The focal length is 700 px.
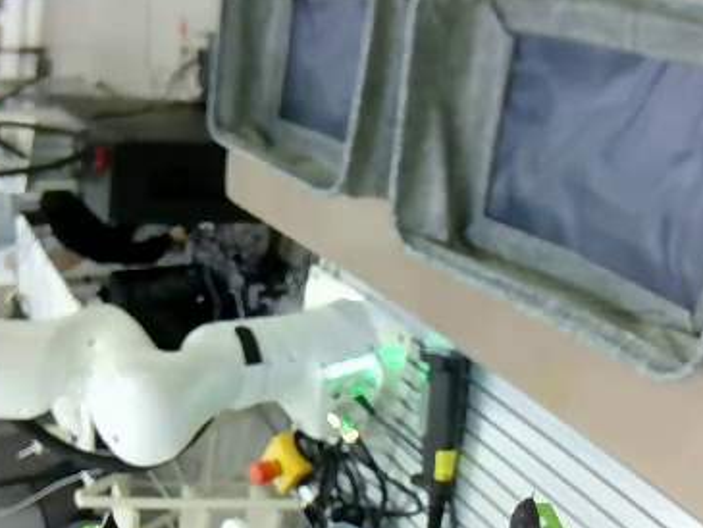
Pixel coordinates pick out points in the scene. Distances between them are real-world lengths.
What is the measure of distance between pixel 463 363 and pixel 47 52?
18.668 ft

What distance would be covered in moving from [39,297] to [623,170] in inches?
85.08

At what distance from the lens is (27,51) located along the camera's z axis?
215.31 inches

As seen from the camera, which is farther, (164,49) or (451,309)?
(164,49)

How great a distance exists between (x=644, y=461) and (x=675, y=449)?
0.097 feet

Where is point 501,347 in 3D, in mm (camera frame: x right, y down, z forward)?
(129, 69, 595)

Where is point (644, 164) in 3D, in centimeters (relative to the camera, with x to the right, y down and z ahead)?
(20.5, -7.3, 46.7)

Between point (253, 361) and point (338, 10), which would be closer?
point (338, 10)

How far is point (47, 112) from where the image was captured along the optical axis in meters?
2.116

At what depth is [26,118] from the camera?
2.015m

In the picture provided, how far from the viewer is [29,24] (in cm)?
545.1

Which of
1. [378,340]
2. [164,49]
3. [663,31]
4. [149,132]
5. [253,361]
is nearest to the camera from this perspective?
[663,31]

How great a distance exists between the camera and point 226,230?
8.930 feet

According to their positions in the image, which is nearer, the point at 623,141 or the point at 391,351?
the point at 623,141

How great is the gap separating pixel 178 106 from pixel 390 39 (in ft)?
6.106

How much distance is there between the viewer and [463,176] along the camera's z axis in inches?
22.98

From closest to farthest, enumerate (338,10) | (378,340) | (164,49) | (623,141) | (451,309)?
(623,141), (451,309), (338,10), (378,340), (164,49)

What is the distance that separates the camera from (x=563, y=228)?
0.529 m

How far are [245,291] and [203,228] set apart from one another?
1.063ft

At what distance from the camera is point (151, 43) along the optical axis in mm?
3532

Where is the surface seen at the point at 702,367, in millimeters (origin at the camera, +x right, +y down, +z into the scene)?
(208, 55, 381)

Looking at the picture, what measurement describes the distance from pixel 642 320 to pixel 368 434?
22.00 inches

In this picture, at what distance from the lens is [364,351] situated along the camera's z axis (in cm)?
94.1
